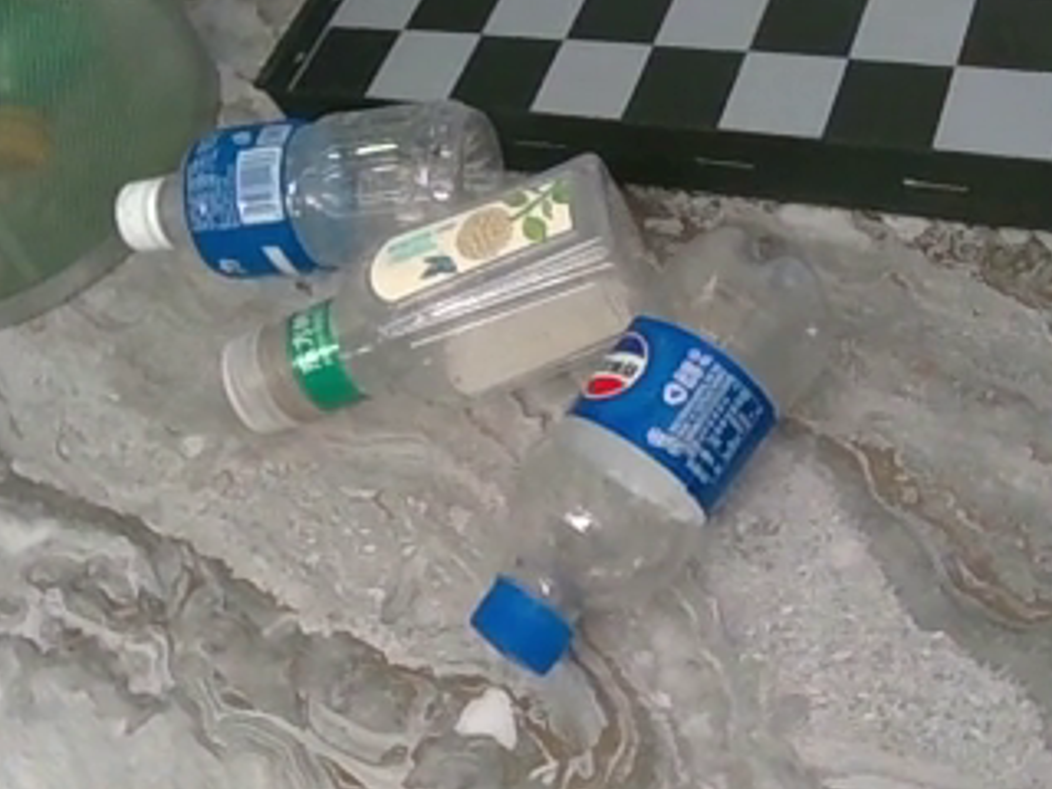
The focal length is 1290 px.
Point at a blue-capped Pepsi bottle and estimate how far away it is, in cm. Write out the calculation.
Position in the image: (616, 498)
Opposite edges: (500, 652), (794, 251)
Size in pixels = √((794 - 500)² + (652 - 251)²) = 497 px
Real size ≈ 15.9 cm
Distance from the camera = focal length · real size / size in pixels = 1290 · 15.9 / 497 = 41.3 cm
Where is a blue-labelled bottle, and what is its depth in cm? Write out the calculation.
Position in the image: (274, 195)
Opposite edges: (300, 123), (319, 267)
Size in pixels = √((319 - 300)² + (267 - 123)²) = 145 px
Real size ≈ 5.7 cm
Distance from the camera = focal length · real size / size in pixels = 1290 · 5.7 / 145 = 50.7 cm
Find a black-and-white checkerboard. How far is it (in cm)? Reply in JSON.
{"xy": [849, 14], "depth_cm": 49.4}
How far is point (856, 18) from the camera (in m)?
0.49
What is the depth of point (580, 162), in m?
0.46
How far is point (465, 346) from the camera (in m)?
0.46
